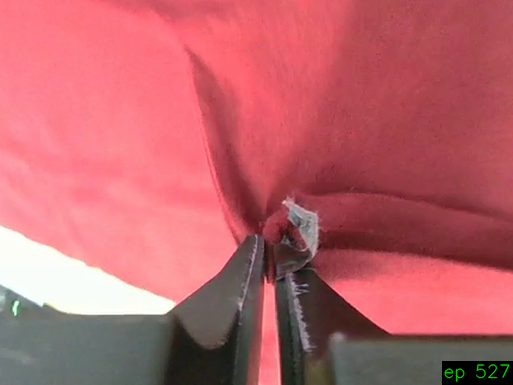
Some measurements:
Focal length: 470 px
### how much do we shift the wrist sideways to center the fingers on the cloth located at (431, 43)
47 millimetres right

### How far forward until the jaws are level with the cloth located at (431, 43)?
36 millimetres

